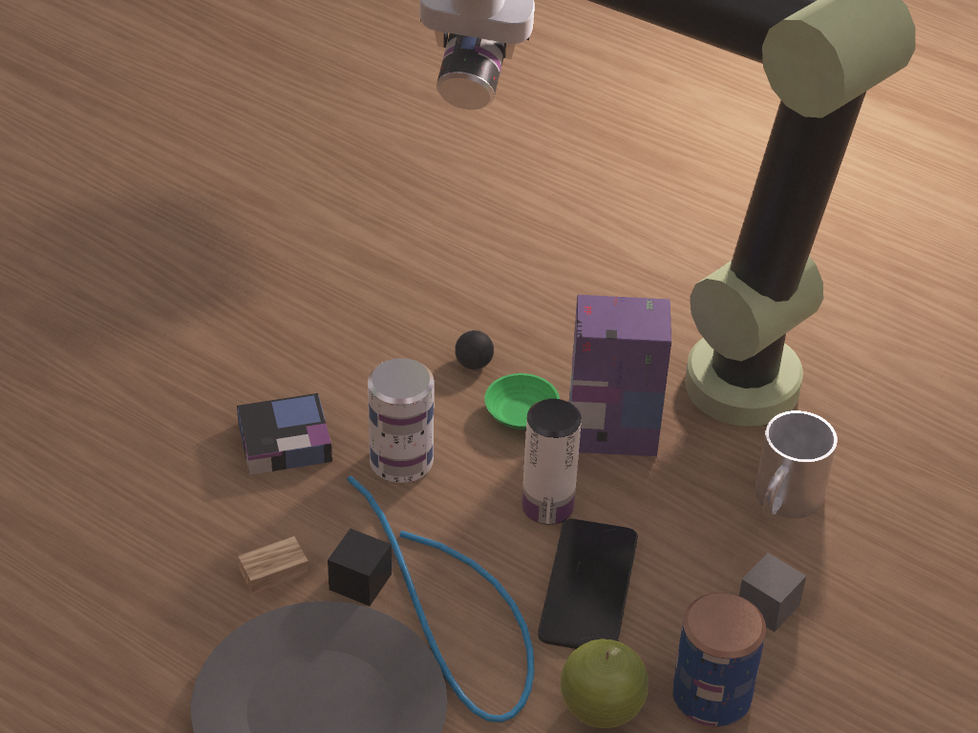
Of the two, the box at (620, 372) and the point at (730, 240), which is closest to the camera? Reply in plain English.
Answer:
The box at (620, 372).
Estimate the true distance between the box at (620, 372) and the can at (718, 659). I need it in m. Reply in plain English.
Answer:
The distance is about 0.35m.
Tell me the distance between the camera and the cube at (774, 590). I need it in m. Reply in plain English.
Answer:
Approximately 1.80m.
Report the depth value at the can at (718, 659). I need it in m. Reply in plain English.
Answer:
Estimated at 1.66m.
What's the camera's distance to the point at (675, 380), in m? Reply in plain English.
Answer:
That's 2.06m.
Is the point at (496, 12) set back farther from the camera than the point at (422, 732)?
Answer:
Yes.
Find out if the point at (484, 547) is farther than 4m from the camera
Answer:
No.
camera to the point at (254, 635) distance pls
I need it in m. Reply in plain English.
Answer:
About 1.78m.
